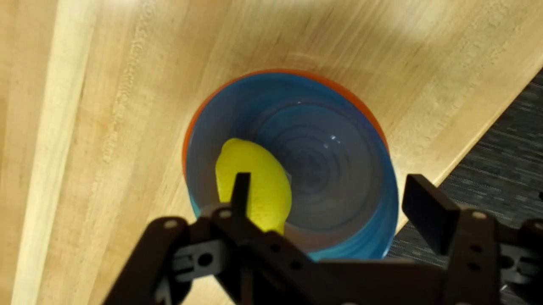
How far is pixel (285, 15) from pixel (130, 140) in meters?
Best guess: 0.151 m.
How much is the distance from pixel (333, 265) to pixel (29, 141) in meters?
They're about 0.280 m apart.
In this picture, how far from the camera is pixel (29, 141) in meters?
0.259 m from the camera.
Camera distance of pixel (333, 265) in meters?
I'd say 0.092 m.
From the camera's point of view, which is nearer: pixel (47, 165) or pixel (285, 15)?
Pixel (285, 15), I think.
